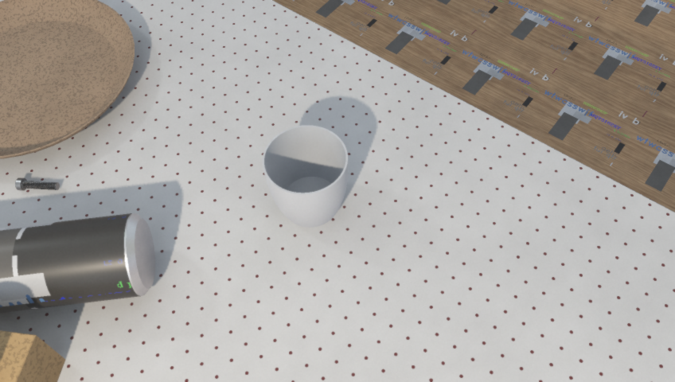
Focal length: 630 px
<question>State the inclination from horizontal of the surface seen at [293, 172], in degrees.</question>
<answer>Approximately 76 degrees.</answer>
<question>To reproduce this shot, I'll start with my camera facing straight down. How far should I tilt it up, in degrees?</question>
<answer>Approximately 33 degrees.</answer>
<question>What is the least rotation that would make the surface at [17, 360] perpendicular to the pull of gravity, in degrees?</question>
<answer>Approximately 0 degrees.</answer>
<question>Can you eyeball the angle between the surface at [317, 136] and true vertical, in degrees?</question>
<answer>Approximately 1 degree.</answer>
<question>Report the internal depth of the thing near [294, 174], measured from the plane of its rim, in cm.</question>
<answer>Approximately 5.0 centimetres.</answer>
